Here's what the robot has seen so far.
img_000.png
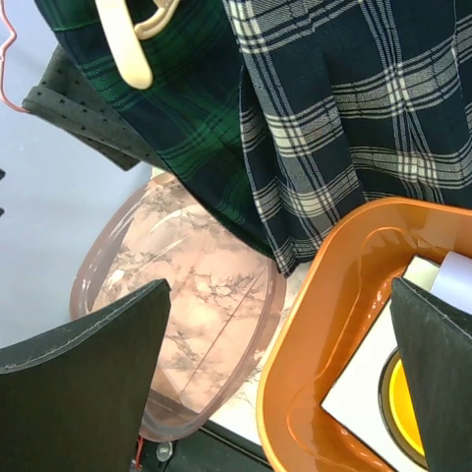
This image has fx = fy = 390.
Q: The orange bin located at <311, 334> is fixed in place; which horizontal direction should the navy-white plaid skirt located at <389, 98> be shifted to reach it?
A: left
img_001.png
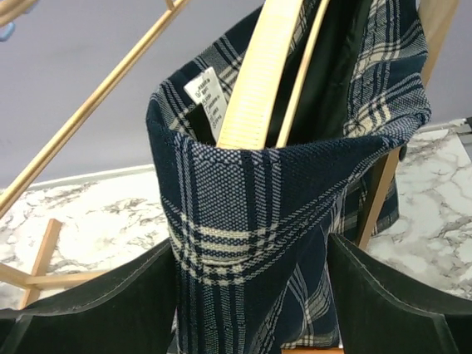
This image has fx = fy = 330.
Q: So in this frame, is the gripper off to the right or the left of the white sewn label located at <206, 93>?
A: right
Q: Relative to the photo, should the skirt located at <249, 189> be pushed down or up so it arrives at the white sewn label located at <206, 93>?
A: up
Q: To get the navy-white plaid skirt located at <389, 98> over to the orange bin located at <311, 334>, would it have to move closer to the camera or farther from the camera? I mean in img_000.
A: farther
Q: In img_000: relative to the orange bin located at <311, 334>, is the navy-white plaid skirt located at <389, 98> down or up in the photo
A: up
